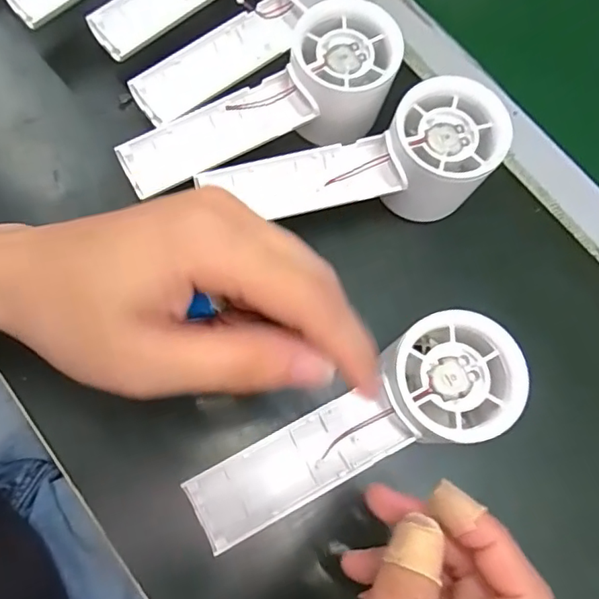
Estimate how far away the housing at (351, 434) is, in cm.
26.0
